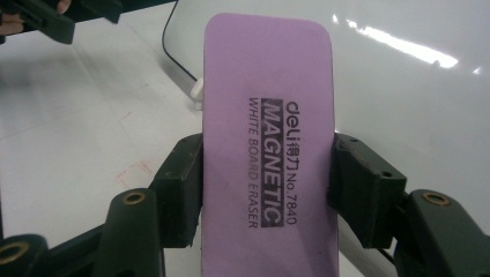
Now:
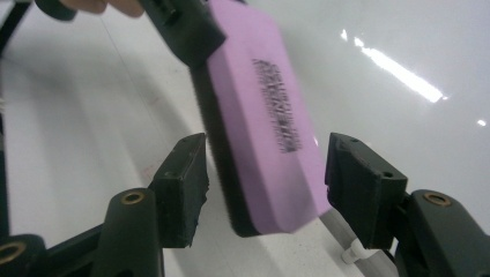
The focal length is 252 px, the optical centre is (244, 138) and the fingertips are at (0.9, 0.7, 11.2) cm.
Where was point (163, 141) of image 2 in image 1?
[136, 149]
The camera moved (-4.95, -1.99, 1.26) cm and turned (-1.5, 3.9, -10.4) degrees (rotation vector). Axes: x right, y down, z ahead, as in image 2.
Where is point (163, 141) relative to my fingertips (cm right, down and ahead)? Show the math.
Match in image 1: (136, 149)
Lens distortion: small
With the camera's turn undone = (136, 149) rotated by (1.5, -3.9, 10.4) degrees = (115, 121)
Shift in x = 115 − 163 = -48 px
Pixels from centre = 115 − 244 = -129 px
Depth = (focal length × move right − pixels from centre × move ahead) ÷ shift = (252 × (-4.95) − (-129) × 1.26) ÷ (-48) = (-1247.4 − (-162.54)) ÷ (-48) = -1084.86 ÷ (-48) = 22.6 cm
Right of the camera = (x − centre x) × depth ÷ focal length = (163 − 244) × 22.6 ÷ 252 = -7.3 cm
Down from the camera = (y − centre y) × depth ÷ focal length = (141 − 138) × 22.6 ÷ 252 = 0.3 cm
Offset = (right, down, depth) − fingertips = (-7.3, 0.3, 22.6) − (0.9, 0.7, 11.2) = (-8.2, -0.4, 11.4) cm
Between the fingers? no
